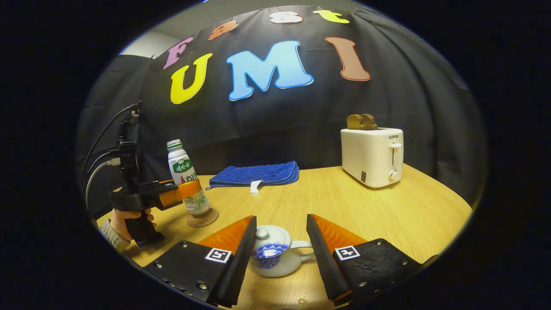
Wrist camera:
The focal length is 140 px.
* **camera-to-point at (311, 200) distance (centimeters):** 31
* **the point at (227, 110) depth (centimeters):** 56
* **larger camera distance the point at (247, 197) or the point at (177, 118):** point at (177, 118)
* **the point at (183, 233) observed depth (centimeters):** 20
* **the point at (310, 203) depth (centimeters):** 30
